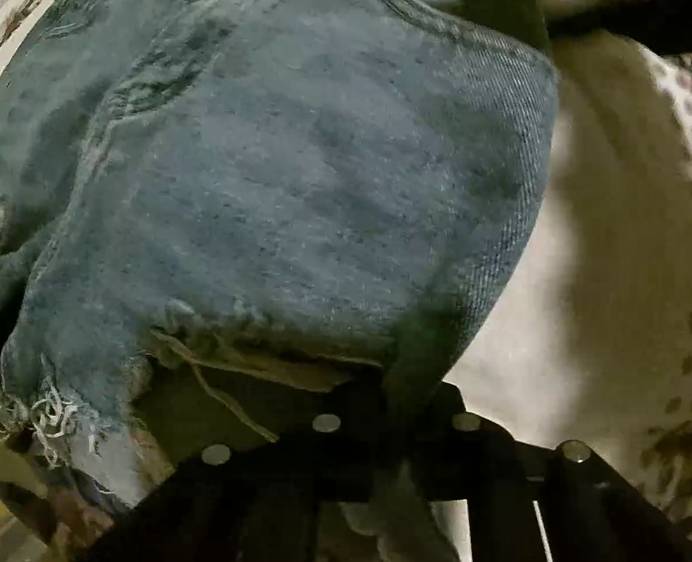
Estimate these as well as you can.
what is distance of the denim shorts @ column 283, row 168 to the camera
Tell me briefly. Maybe 13.0 cm.
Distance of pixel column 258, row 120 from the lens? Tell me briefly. It's 13.2 cm away.
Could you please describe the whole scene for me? A piece of faded blue denim clothing with frayed edges and loose threads fills much of the view. Black gripper parts with round, silvery fasteners reach in from the bottom. Behind them is pale fabric with a reddish-brown pattern in places, partly in shadow.
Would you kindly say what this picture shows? It shows a close-up of a frayed blue denim garment above a black gripper, with pale, patterned fabric in the background.
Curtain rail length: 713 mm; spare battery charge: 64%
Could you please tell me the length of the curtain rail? The curtain rail is 713 mm long.
